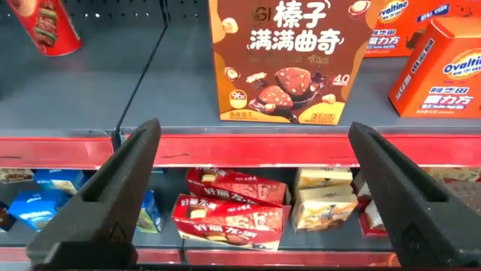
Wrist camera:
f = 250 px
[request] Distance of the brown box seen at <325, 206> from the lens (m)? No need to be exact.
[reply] 0.53
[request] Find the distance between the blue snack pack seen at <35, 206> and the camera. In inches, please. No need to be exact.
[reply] 21
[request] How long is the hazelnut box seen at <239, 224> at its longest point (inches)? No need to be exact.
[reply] 9
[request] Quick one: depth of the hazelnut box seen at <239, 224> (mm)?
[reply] 518
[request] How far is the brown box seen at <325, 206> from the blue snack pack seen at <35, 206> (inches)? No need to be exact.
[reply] 24
